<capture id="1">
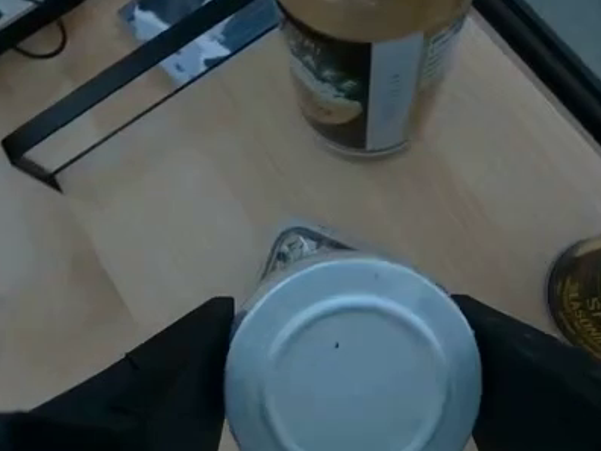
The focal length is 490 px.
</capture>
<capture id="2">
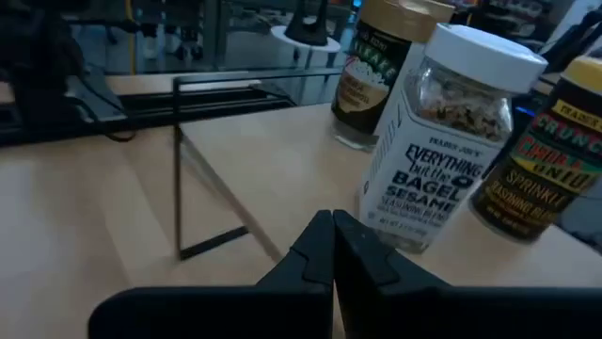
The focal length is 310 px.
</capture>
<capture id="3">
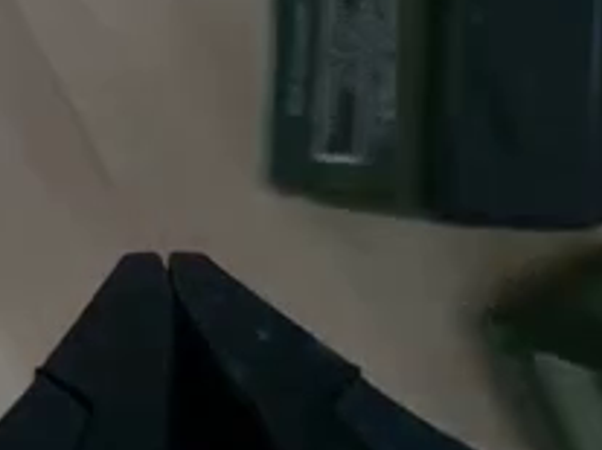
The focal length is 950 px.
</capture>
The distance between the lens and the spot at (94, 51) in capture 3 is 7.9 inches.
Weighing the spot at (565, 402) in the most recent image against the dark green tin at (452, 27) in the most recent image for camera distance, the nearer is the dark green tin at (452, 27) in the most recent image.
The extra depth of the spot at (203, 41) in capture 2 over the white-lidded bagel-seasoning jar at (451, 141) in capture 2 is 89.6 inches.
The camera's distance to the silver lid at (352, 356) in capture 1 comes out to 3.2 inches.
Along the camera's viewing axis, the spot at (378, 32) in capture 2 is 7.7 inches out.
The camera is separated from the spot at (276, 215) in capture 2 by 6.6 inches.
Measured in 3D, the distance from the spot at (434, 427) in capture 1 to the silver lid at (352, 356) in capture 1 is 0.7 inches.
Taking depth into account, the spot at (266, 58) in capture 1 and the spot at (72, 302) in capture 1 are 9.7 inches apart.
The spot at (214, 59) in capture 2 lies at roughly 96.4 inches from the camera.
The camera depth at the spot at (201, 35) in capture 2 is 95.4 inches.
